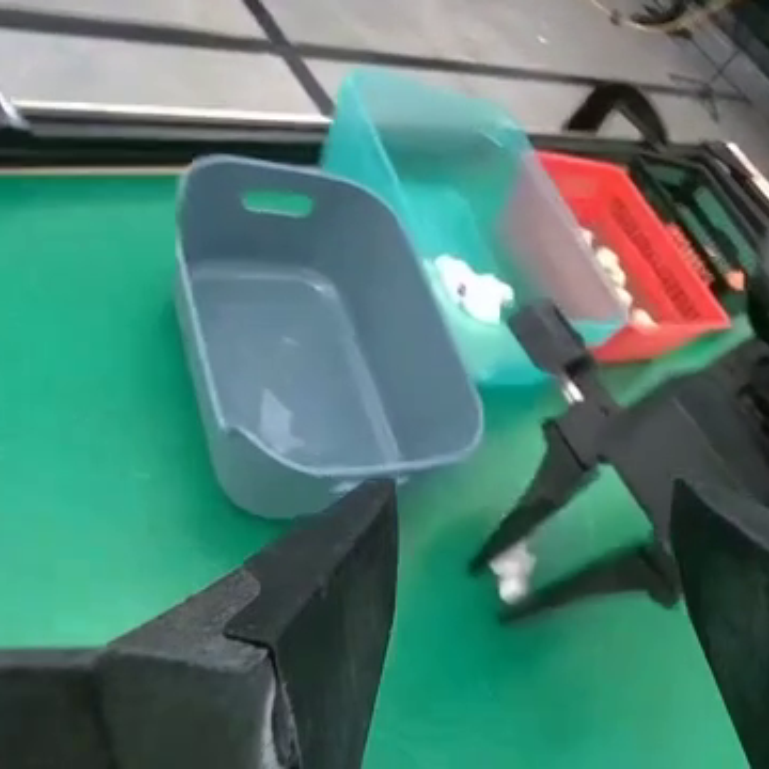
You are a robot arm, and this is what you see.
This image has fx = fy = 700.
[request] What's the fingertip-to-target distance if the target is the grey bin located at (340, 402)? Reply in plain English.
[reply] Measured at the fingertips, my distance to the grey bin located at (340, 402) is 23.0 cm.
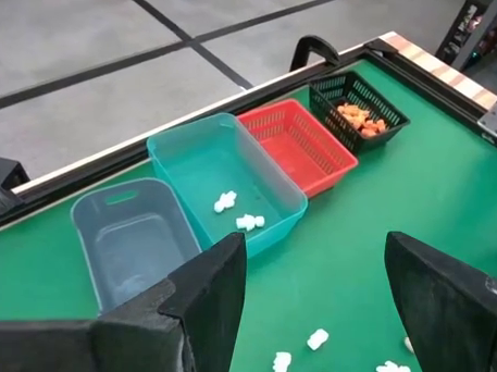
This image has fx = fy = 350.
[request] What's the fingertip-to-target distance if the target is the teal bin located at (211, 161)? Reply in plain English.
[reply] Measured at the fingertips, my distance to the teal bin located at (211, 161) is 41.7 cm.
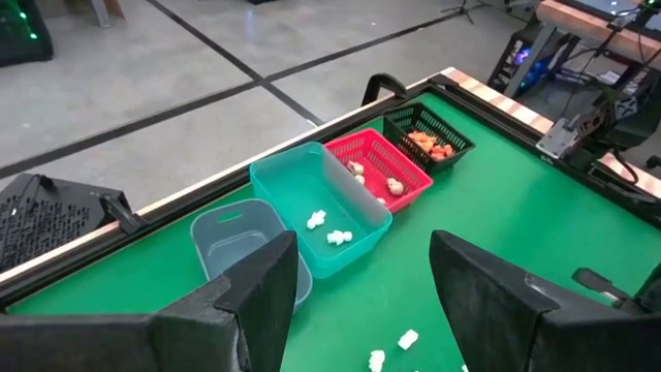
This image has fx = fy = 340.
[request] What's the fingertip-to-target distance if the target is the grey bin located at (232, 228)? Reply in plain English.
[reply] Measured at the fingertips, my distance to the grey bin located at (232, 228) is 36.6 cm.
